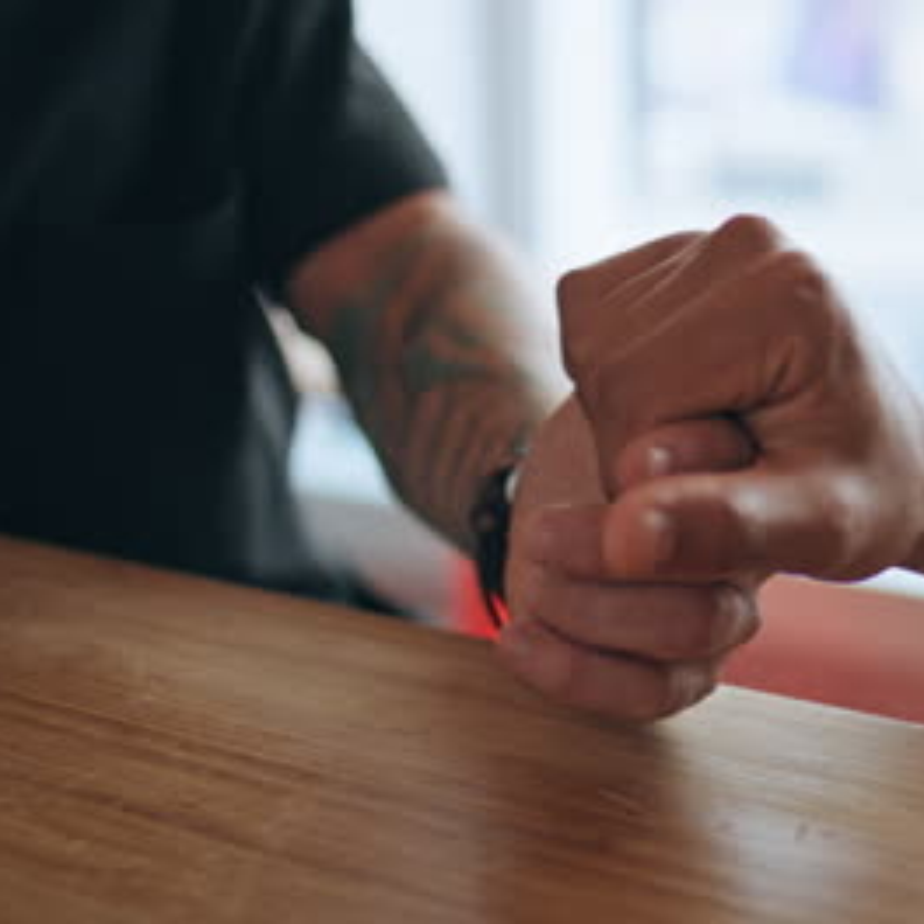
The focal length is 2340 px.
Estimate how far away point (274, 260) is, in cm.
110.7
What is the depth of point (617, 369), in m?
0.671
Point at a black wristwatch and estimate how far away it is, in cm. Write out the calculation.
Pixel: (495, 540)
Endpoints: (498, 470), (498, 628)
Span in pixels = 628 - 470 = 158 px
Physical span ≈ 5.8 cm
Distance from the camera = focal length * physical span / span in pixels = 2340 * 5.8 / 158 = 85.9 cm
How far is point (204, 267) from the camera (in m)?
1.059
